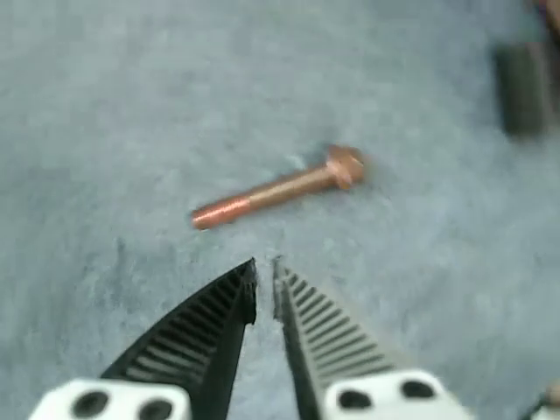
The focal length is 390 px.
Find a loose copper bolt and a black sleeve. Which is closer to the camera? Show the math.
Loose copper bolt: at (280, 188), depth ~ 16.5 cm
Black sleeve: at (525, 87), depth ~ 13.3 cm
Compare the depths: 13.3 < 16.5
Closer to the camera: black sleeve
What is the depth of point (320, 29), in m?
0.15
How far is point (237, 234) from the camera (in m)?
0.18
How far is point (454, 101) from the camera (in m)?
0.15
